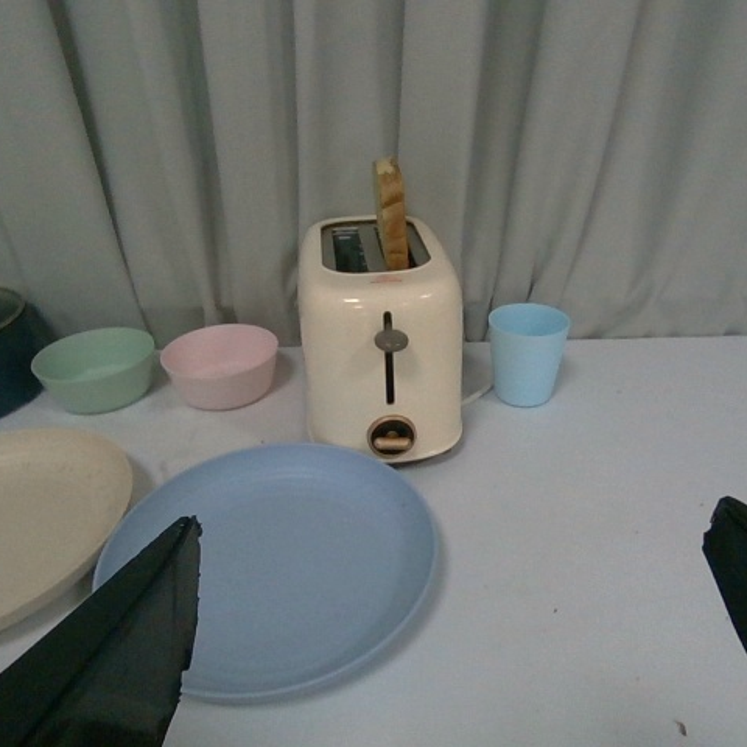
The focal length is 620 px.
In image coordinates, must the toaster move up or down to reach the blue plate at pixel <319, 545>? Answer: down
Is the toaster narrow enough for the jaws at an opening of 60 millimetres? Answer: no
